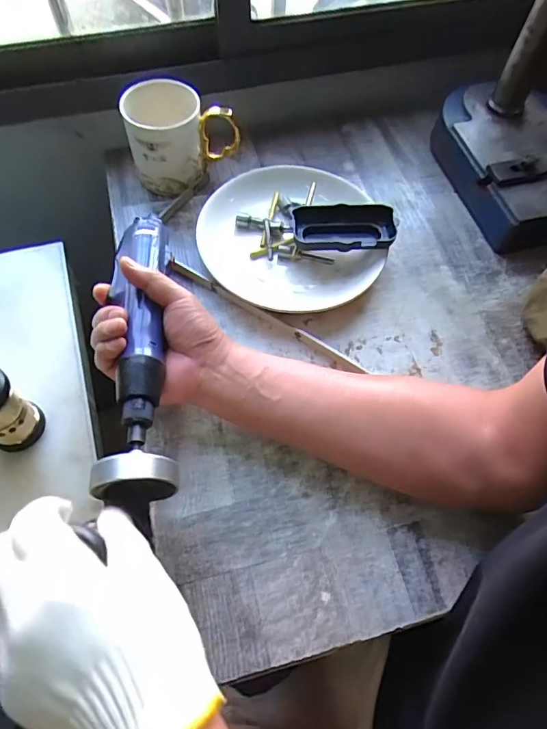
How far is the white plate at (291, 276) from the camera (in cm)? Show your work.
Edge pixels: (198, 249), (387, 249)
Physical size ≈ 20.8 cm
Size in pixels = 387 − 198 = 189 px
Focal length ≈ 460 px
Depth = focal length × physical size ÷ size in pixels = 460 × 20.8 ÷ 189 = 50.6 cm
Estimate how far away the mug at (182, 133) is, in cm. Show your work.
Edge pixels: (126, 136), (239, 136)
Physical size ≈ 13.1 cm
Size in pixels = 239 − 126 = 113 px
Depth = focal length × physical size ÷ size in pixels = 460 × 13.1 ÷ 113 = 53.3 cm
